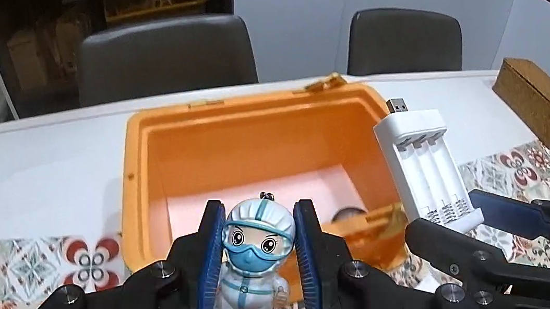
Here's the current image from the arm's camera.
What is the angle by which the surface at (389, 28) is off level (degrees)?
66°.
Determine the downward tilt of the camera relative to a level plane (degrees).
45°.
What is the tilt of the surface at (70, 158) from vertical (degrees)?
90°.
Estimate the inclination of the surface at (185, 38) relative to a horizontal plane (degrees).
66°.
